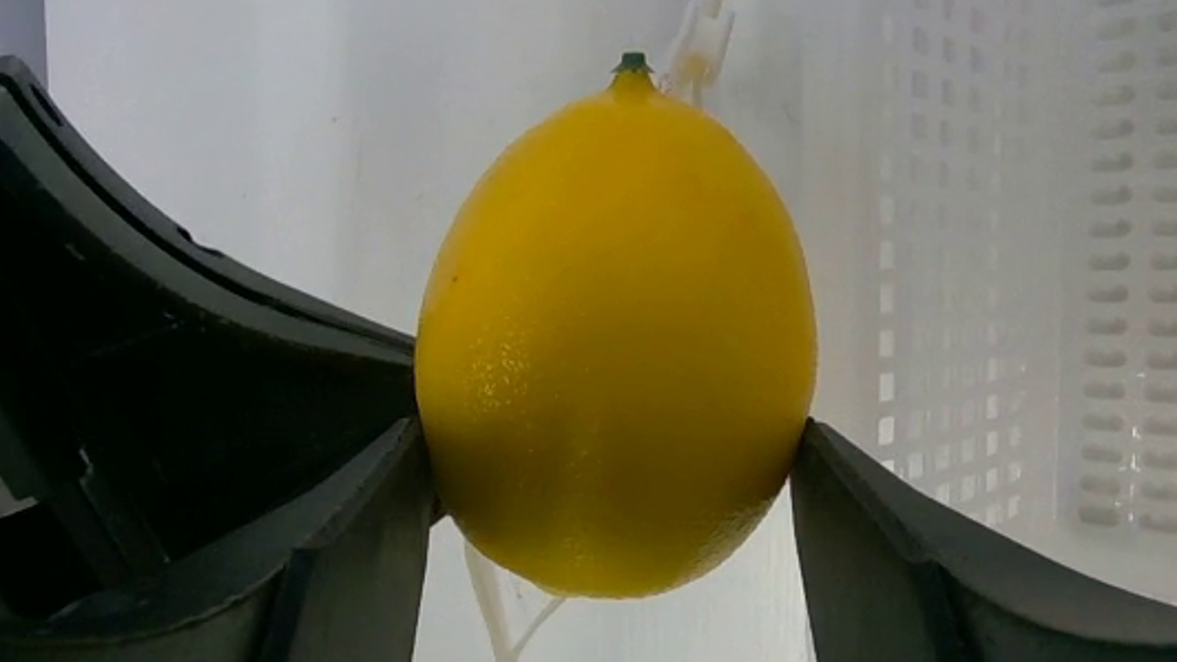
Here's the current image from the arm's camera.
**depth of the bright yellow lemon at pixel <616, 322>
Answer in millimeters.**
120

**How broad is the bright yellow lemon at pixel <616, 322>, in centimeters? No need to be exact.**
6

